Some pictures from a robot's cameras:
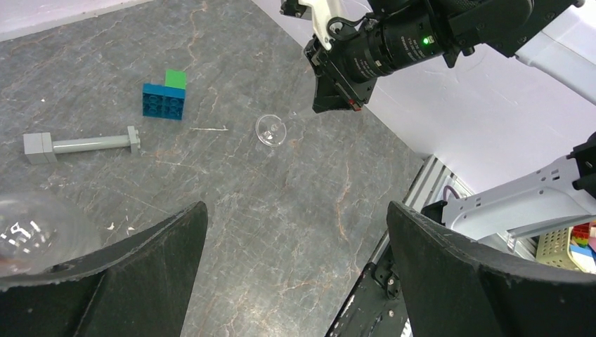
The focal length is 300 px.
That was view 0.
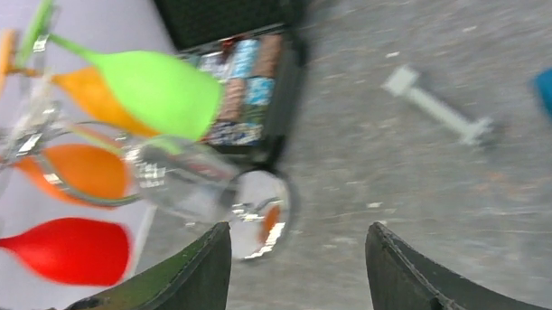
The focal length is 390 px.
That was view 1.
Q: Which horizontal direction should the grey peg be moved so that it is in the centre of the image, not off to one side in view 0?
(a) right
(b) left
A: a
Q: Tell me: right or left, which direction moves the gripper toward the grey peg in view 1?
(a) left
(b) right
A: b
